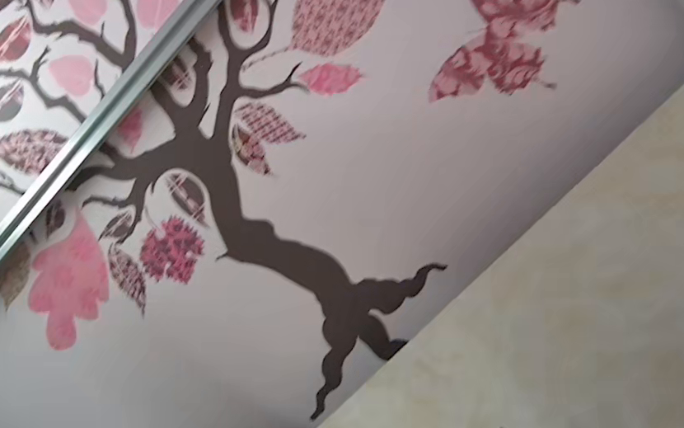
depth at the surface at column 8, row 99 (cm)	64.0
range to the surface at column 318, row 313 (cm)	74.6
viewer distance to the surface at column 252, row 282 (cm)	72.8
